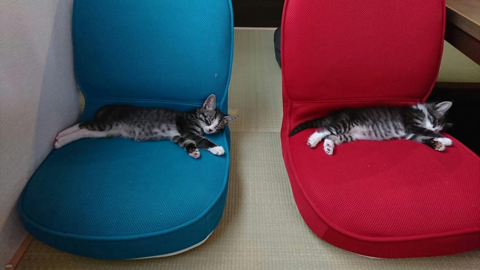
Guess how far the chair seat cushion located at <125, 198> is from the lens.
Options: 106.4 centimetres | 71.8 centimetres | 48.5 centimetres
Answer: 71.8 centimetres
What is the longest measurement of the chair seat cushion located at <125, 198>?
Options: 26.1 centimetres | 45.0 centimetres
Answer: 45.0 centimetres
